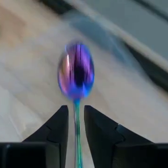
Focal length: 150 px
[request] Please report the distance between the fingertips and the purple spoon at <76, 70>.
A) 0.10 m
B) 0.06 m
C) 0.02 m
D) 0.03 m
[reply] B) 0.06 m
